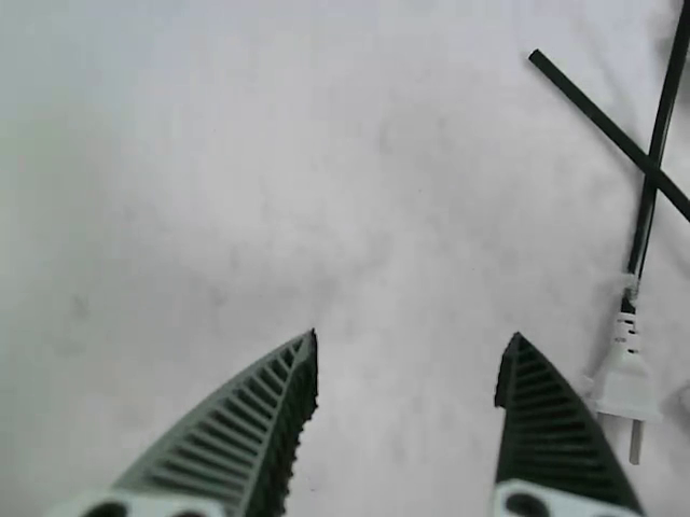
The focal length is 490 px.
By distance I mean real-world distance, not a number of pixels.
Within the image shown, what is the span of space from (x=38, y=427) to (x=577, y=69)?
0.268 meters

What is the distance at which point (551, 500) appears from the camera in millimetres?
71

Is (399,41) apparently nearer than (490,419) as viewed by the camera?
No

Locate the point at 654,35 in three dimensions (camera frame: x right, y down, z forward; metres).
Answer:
(0.133, -0.097, 0.209)

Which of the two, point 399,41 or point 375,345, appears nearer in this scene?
point 375,345

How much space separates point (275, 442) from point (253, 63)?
17.8cm

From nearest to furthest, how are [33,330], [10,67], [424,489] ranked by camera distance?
[424,489] → [33,330] → [10,67]

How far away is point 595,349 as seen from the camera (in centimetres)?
18.8

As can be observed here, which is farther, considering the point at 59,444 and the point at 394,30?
the point at 394,30

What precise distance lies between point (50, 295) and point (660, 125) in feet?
0.849

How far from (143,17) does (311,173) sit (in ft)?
0.358

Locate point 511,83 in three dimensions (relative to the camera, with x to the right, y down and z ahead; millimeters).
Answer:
(71, -76, 209)

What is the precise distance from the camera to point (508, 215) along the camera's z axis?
0.199 meters

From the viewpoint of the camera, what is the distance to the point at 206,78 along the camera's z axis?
218 millimetres

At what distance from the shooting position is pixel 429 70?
0.697ft

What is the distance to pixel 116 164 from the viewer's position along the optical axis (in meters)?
0.214

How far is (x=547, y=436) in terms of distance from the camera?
8.7 centimetres

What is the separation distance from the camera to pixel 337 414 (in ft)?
0.623

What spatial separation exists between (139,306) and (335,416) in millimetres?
93

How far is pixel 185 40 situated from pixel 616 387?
22.8cm

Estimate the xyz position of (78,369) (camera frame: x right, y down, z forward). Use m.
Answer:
(-0.109, 0.045, 0.200)

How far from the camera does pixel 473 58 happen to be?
21.2cm

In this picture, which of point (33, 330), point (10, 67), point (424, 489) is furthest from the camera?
point (10, 67)
